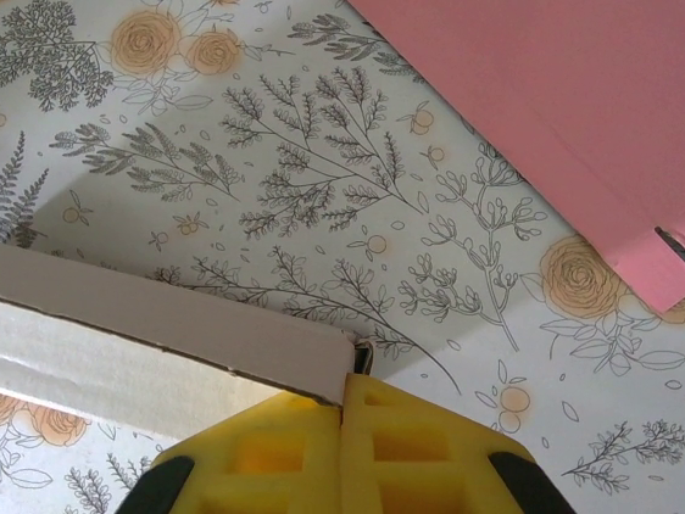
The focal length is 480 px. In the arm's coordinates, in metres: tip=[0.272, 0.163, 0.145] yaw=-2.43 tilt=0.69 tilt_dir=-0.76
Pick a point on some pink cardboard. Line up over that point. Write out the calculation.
Pink cardboard: at (569, 42)
Spot straight below the gripper: (360, 366)
Gap right in the image ≈ 0.107 m
Gap up in the image ≈ 0.148 m
Image right, in the arm's axes = (cos(yaw), sin(yaw)) = (cos(-2.43), sin(-2.43)) = (-0.757, -0.653)
Image up, in the arm's axes = (-sin(yaw), cos(yaw)) = (0.653, -0.757)
Move = gap right · image right + gap up · image up = 0.107 · (-0.757, -0.653) + 0.148 · (0.653, -0.757) = (0.016, -0.182) m
Goal = tip + move = (0.272, 0.163) + (0.016, -0.182) = (0.288, -0.019) m
Distance to move = √(0.016² + (-0.182)²) = 0.183 m
Lined up before moving (within 0.02 m)? 0.183 ≥ 0.02, so no
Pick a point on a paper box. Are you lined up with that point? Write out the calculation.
Paper box: at (93, 342)
Spot straight below the gripper: (360, 366)
Gap right in the image ≈ -0.048 m
Gap up in the image ≈ 0.013 m
Image right, in the arm's axes = (cos(yaw), sin(yaw)) = (cos(-2.43), sin(-2.43)) = (-0.757, -0.653)
Image up, in the arm's axes = (-sin(yaw), cos(yaw)) = (0.653, -0.757)
Move = gap right · image right + gap up · image up = -0.048 · (-0.757, -0.653) + 0.013 · (0.653, -0.757) = (0.045, 0.022) m
Goal = tip + move = (0.272, 0.163) + (0.045, 0.022) = (0.317, 0.185) m
Distance to move = √(0.045² + 0.022²) = 0.050 m
Lined up (within 0.02 m)? 0.050 ≥ 0.02, so no
